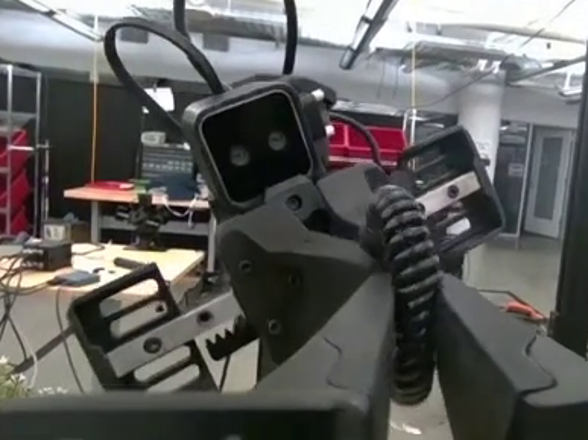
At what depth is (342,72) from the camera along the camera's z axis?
16.165ft

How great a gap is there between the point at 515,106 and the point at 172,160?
131.49 inches

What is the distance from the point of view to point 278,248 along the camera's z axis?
0.17 m

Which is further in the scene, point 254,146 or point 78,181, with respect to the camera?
point 78,181

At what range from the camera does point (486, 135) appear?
4.76 meters

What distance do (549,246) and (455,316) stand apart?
5287 millimetres

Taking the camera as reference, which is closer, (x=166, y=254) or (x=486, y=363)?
(x=486, y=363)

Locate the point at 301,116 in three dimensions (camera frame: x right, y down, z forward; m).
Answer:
(0.004, -0.046, 0.222)

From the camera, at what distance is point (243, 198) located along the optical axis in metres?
0.22

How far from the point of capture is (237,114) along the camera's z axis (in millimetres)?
211

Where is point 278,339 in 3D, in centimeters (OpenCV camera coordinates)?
(-0.5, 4.3, 17.9)

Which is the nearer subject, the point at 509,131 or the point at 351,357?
the point at 351,357

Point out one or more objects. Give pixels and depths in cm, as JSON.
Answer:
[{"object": "black spring keychain", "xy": [403, 293], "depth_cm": 9.7}]

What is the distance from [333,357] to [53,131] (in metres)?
4.83

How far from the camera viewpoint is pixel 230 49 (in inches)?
201.38

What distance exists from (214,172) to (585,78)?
20.33 inches

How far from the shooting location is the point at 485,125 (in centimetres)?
476.1

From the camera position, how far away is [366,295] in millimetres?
92
